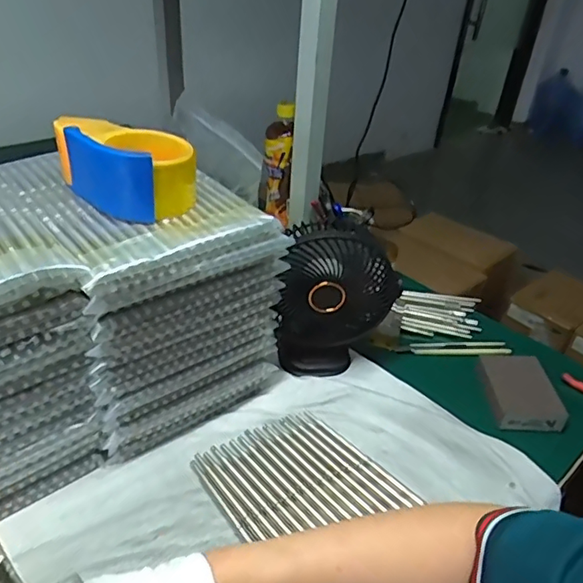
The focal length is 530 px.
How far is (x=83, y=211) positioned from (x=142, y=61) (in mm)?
570

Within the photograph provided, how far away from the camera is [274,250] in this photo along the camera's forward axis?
49.5cm

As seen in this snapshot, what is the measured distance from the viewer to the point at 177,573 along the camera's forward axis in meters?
0.309

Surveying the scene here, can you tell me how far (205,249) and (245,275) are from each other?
0.064 m

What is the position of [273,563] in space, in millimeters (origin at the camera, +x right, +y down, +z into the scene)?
(-11, 168, 330)

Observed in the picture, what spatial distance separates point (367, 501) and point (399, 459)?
0.203 ft

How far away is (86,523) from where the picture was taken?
456mm

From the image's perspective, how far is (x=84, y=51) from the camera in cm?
96.6

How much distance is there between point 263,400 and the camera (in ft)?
1.931

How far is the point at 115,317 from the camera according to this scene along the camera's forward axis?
0.431 m

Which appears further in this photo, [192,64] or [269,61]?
[192,64]

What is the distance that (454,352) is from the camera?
0.658 metres

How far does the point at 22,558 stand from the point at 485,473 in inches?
16.19

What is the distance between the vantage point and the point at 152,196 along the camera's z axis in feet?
1.463

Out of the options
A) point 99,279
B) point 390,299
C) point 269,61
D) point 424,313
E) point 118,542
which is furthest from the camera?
point 269,61

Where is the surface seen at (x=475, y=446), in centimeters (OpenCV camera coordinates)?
(18.1, 15.3, 52.6)

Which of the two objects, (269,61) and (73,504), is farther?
(269,61)

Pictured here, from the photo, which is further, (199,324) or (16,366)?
(199,324)

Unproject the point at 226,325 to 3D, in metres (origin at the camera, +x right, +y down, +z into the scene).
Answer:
(-0.062, 0.033, 0.515)

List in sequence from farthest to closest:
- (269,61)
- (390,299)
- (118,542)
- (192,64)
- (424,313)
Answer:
(192,64) → (269,61) → (424,313) → (390,299) → (118,542)

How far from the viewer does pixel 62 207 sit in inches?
18.85

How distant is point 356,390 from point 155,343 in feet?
0.772

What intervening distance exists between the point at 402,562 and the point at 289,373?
1.016ft
